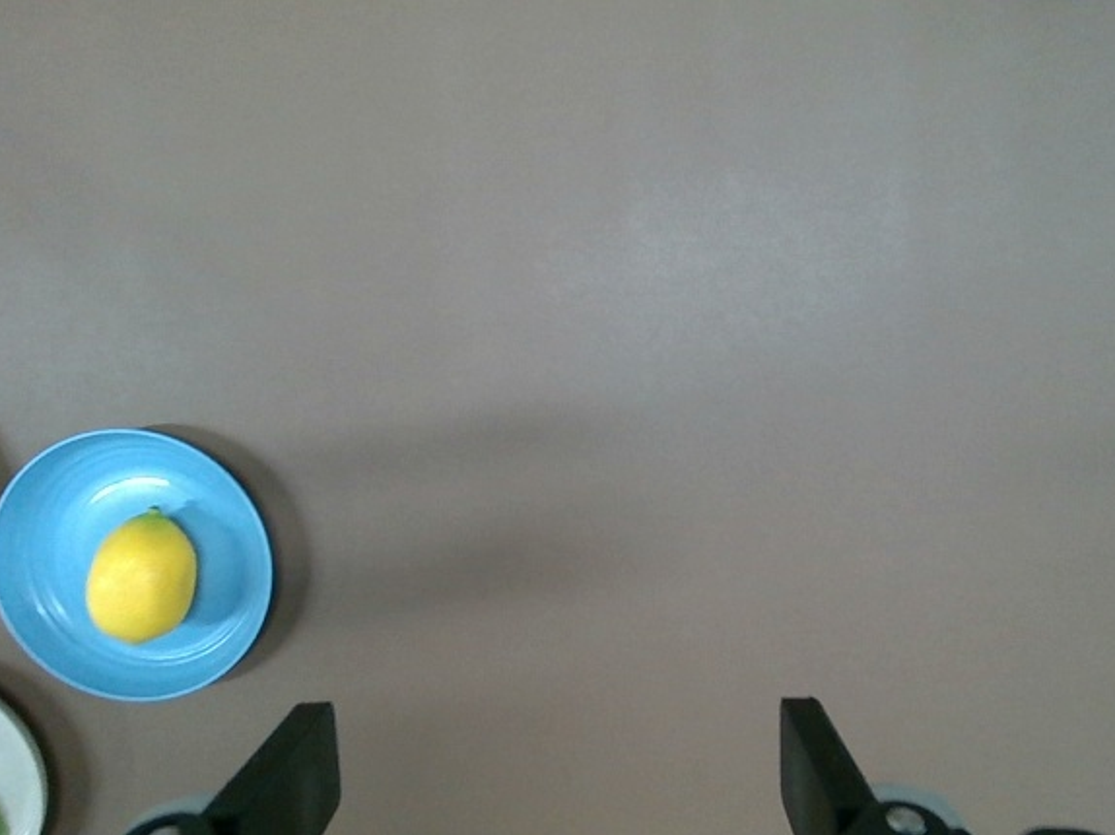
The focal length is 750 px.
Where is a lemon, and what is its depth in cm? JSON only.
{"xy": [142, 575], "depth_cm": 48.9}
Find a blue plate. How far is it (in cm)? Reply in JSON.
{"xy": [204, 517], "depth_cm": 54.1}
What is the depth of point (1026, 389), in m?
0.535
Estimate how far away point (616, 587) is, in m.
0.553
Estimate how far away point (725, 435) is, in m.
0.539
